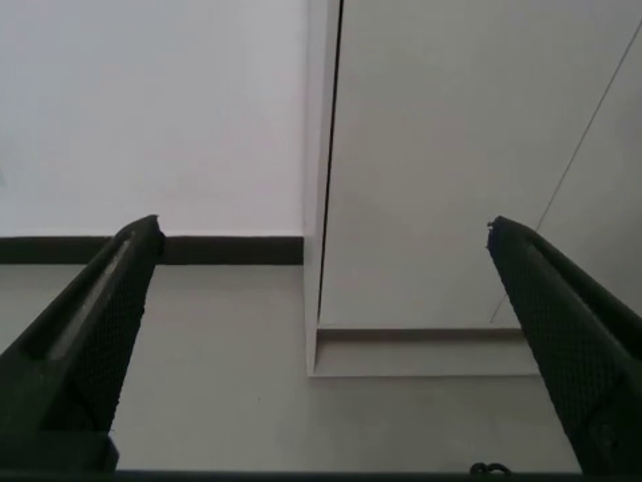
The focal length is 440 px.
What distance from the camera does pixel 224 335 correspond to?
805 mm

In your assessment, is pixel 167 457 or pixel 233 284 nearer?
pixel 167 457

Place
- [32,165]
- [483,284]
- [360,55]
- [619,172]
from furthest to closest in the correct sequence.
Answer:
[32,165] > [483,284] > [619,172] > [360,55]

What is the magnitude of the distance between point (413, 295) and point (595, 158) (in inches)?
10.52

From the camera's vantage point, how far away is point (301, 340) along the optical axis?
2.665 feet

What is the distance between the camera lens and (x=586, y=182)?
0.512m

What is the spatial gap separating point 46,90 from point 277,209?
17.36 inches

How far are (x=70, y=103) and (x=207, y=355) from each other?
1.610 ft

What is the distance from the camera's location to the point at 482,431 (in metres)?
0.721

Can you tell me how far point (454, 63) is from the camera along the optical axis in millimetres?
413

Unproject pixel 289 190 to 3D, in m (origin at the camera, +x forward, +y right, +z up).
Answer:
(0.825, -0.062, 0.095)

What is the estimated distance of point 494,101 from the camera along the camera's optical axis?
440 mm

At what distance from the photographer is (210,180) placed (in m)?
0.797

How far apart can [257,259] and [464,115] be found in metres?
0.565

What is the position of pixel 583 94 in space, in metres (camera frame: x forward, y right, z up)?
(0.445, 0.259, 0.145)

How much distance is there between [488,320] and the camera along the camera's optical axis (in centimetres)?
66.1

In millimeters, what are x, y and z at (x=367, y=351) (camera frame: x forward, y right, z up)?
(762, 78, -193)

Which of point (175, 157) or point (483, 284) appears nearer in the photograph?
point (483, 284)

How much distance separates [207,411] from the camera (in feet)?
2.303

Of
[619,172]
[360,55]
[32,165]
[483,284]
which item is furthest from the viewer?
[32,165]

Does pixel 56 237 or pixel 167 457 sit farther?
pixel 56 237

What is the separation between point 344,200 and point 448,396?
452 millimetres

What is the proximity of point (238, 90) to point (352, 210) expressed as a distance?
333mm
